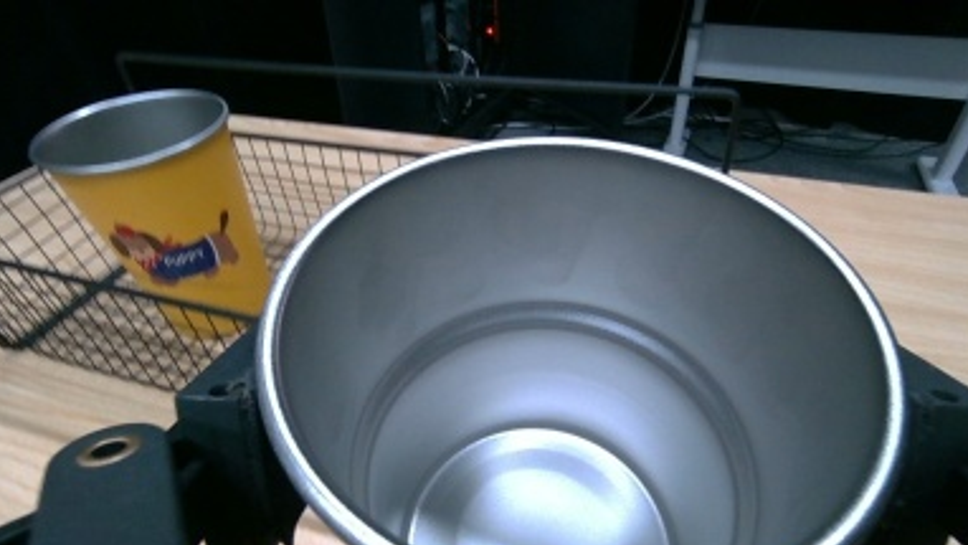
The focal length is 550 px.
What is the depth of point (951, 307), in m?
0.30
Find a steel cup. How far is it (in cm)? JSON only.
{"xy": [579, 381], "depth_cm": 11.5}
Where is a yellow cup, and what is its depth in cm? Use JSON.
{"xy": [153, 201], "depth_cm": 24.3}
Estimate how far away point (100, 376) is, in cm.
29.4
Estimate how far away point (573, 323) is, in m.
0.11
